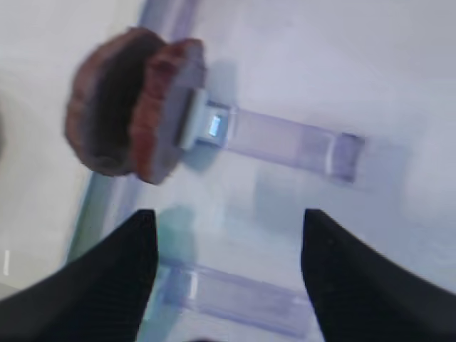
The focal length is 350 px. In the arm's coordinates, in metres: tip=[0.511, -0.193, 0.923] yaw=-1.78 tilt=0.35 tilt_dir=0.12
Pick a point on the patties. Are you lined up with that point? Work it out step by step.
Patties: pixel (136, 110)
Spot straight below the gripper: (249, 184)
Gap right in the picture ≈ -0.051 m
Gap up in the picture ≈ 0.047 m
Picture right, in the arm's axes = (cos(yaw), sin(yaw)) = (cos(-1.78), sin(-1.78)) = (-0.208, -0.978)
Picture up, in the arm's axes = (-sin(yaw), cos(yaw)) = (0.978, -0.208)
Move = gap right × picture right + gap up × picture up = -0.051 × (-0.208, -0.978) + 0.047 × (0.978, -0.208) = (0.057, 0.040) m
Target = tip + move = (0.511, -0.193) + (0.057, 0.040) = (0.568, -0.153) m
Length of the move = √(0.057² + 0.040²) = 0.070 m
Lined up (within 0.02 m)? 0.070 ≥ 0.02, so no
